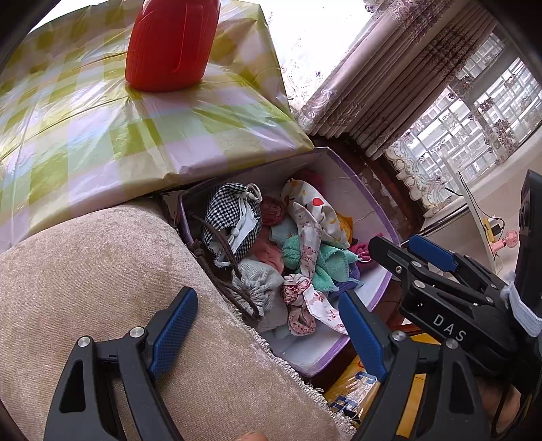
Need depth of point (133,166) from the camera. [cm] About 16.6 centimeters.
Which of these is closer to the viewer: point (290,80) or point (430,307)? Point (430,307), I think.
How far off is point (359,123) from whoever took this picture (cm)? About 149.8 centimeters from the camera.
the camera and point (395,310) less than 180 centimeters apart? yes
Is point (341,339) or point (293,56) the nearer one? Point (341,339), it seems.
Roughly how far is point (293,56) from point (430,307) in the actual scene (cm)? That's roughly 120.9 centimeters.
